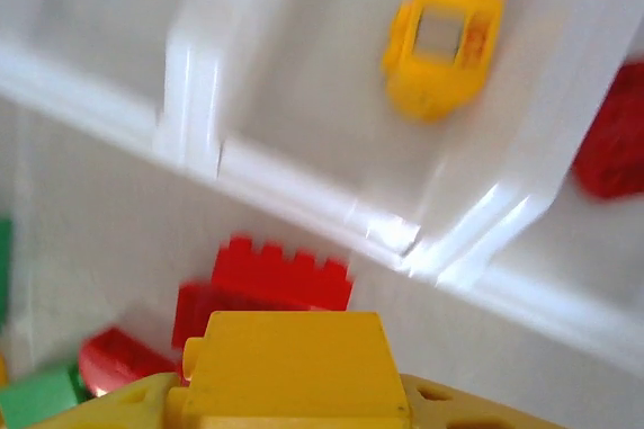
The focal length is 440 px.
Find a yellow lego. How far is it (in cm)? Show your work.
Location: (445, 29)
Edge pixels: (392, 26), (492, 54)
Span in pixels = √((492 - 392)² + (54 - 26)²) = 104 px
Actual span ≈ 4.5 cm
Depth = focal length × actual span / span in pixels = 440 × 4.5 / 104 = 19.0 cm
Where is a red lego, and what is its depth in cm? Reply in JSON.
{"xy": [607, 168], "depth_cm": 20.3}
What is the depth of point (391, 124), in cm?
22.3
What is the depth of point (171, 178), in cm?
23.3
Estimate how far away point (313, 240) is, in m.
0.23
